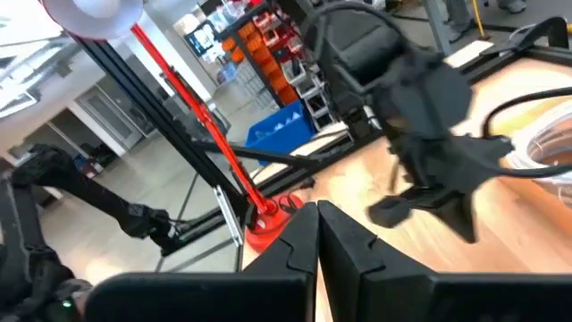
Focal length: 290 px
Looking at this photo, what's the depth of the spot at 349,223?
about 8 cm
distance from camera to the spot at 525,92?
about 54 cm
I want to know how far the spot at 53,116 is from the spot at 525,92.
about 603 cm
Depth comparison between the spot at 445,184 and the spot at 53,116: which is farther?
the spot at 53,116
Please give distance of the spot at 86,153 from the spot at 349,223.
about 607 cm
